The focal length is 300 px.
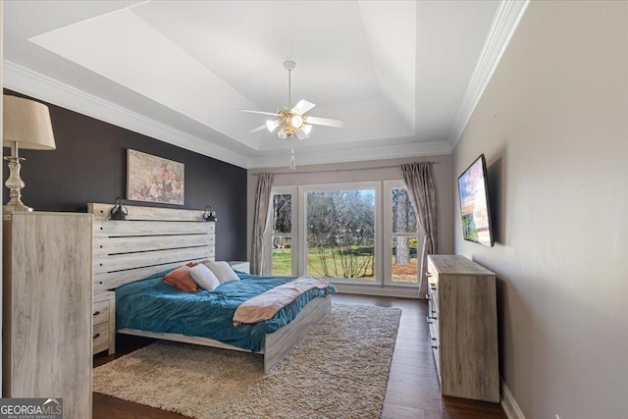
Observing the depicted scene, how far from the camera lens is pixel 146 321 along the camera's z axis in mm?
2875

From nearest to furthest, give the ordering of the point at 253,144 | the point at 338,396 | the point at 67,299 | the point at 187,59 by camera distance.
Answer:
the point at 67,299
the point at 338,396
the point at 187,59
the point at 253,144

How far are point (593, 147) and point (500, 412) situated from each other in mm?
1888

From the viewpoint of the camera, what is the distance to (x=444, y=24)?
1998 mm

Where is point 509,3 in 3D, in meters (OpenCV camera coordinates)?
(1.16, -1.22, 1.75)

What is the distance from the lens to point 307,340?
10.4ft

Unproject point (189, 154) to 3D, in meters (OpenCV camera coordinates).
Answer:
(-1.93, -0.85, 4.60)

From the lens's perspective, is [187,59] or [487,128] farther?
[187,59]

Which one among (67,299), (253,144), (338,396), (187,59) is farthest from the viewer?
(253,144)

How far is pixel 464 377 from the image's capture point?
86.2 inches

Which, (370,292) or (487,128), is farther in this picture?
(370,292)

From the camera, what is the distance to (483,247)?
2752 millimetres

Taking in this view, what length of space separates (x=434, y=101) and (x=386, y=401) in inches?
116

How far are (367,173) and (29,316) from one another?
4.81 metres

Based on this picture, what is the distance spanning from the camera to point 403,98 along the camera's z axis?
3.57 m

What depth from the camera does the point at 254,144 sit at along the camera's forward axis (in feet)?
17.4

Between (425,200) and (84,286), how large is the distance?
15.0ft

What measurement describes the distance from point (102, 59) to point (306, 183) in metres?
3.71

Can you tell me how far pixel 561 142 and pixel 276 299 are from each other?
93.7 inches

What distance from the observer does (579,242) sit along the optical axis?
1192mm

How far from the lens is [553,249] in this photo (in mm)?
1396

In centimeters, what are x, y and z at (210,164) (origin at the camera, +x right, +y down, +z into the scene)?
(-177, -77, 507)

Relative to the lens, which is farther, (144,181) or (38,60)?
(144,181)
